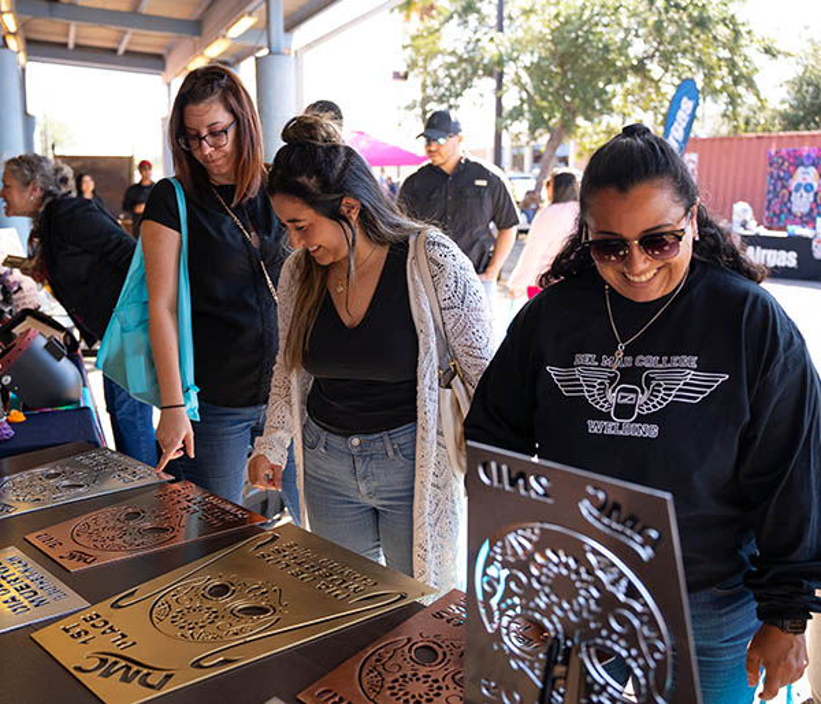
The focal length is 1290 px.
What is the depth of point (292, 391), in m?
2.59
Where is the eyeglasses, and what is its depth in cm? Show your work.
Position in the image: (645, 243)
Endpoints: (584, 245), (680, 243)
Size in the image = sqrt((680 - 584)^2 + (245 - 243)^2) = 96 px
True size ≈ 14.1 cm
Distance from the camera = focal length * true size / size in the image = 1290 * 14.1 / 96 = 189.5 cm
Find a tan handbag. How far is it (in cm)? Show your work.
Position in the image: (446, 371)
Endpoints: (422, 234), (463, 473)
Size in the image = sqrt((463 - 422)^2 + (473 - 234)^2) = 242 px
True size ≈ 46.1 cm
Distance from the camera = focal length * true size / size in the image = 1290 * 46.1 / 242 = 245.7 cm
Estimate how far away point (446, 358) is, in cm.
248.0
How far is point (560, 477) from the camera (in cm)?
146.1
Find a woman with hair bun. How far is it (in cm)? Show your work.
Position in the image: (679, 404)
Endpoints: (589, 166), (786, 684)
Size in the image = sqrt((786 - 589)^2 + (684 - 166)^2) = 554 px
True size ≈ 82.3 cm
Distance from the camera = focal length * true size / size in the image = 1290 * 82.3 / 554 = 191.6 cm
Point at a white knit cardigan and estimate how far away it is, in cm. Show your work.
Position in the image: (430, 441)
Endpoints: (411, 239), (413, 575)
Size in the image = sqrt((413 - 411)^2 + (575 - 239)^2) = 336 px
True size ≈ 63.8 cm
Distance from the camera = focal length * true size / size in the image = 1290 * 63.8 / 336 = 244.9 cm
